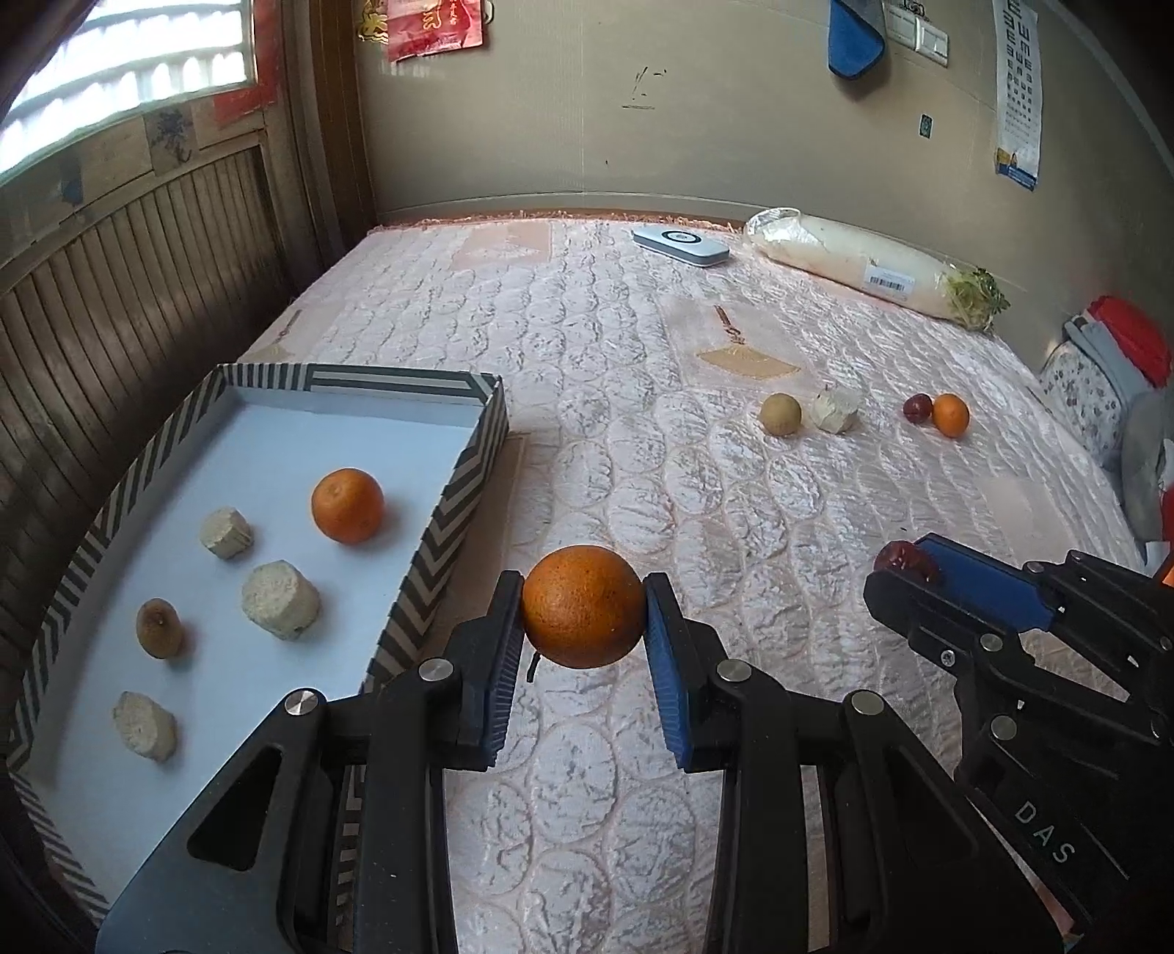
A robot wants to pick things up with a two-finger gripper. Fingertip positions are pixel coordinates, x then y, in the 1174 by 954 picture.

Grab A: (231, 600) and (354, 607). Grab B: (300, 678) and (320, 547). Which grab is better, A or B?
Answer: A

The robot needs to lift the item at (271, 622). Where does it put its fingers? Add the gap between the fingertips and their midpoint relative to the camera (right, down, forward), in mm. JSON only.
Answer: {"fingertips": [[251, 649], [321, 562]], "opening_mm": 53, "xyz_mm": [-128, 55, 160]}

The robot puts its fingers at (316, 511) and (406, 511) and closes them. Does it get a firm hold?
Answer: Yes

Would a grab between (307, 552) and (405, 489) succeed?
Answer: Yes

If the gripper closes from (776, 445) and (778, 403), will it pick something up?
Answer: Yes

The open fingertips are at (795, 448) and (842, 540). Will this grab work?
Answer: No

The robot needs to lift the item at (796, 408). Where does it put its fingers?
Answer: [[749, 407], [807, 437]]

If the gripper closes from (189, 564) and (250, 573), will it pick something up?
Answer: No

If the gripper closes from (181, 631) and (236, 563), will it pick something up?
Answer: No

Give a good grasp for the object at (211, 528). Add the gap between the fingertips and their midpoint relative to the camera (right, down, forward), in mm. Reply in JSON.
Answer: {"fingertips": [[202, 573], [260, 509]], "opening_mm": 49, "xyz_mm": [-181, 31, 181]}

